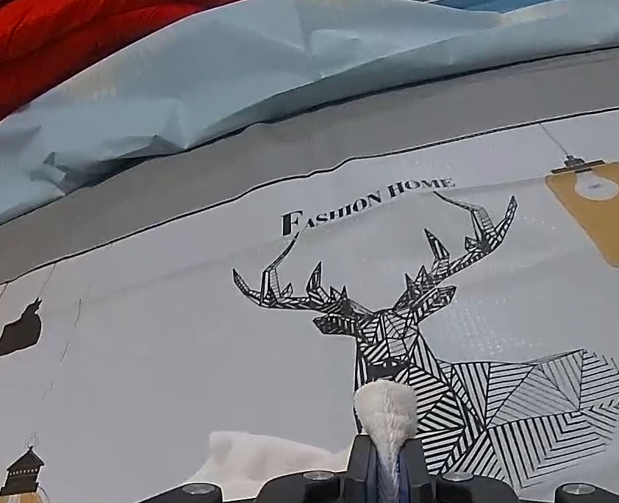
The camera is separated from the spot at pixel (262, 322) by 0.319 m.
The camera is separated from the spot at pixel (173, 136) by 0.599 m.
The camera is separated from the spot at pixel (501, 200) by 0.340 m.
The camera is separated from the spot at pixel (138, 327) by 0.356 m.
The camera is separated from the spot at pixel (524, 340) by 0.244 m.
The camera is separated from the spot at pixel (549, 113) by 0.425 m.
